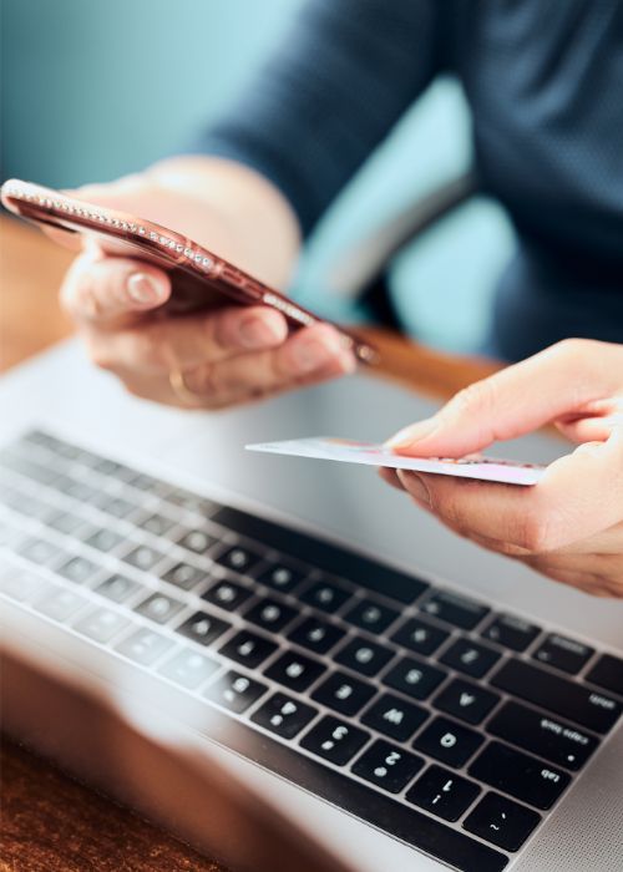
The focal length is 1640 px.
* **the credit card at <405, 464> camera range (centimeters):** 43.5
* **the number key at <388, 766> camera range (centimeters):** 46.2
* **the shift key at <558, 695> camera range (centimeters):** 48.5
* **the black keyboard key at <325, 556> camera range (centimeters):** 54.4
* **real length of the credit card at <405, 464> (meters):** 0.082
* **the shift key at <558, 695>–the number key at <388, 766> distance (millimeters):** 59
